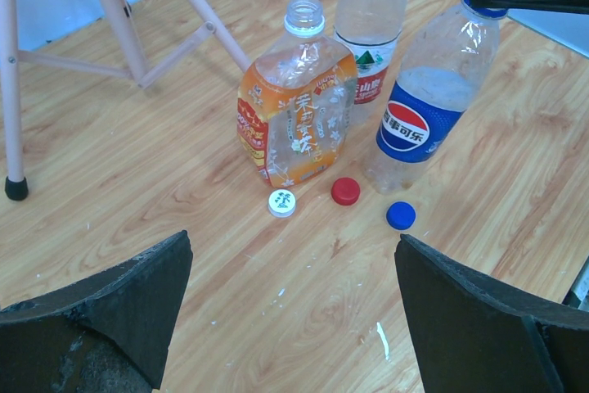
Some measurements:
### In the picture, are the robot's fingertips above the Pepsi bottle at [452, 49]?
No.

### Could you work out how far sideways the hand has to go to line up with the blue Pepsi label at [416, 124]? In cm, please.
It comes to 10.3 centimeters to the right.

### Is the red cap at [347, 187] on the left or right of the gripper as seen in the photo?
For the red cap at [347, 187], it's right.

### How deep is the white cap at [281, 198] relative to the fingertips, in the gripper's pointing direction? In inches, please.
6.4 inches more.

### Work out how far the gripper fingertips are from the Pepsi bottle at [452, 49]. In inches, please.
7.8 inches away.

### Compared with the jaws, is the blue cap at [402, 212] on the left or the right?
The blue cap at [402, 212]? right.

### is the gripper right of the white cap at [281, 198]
Yes.

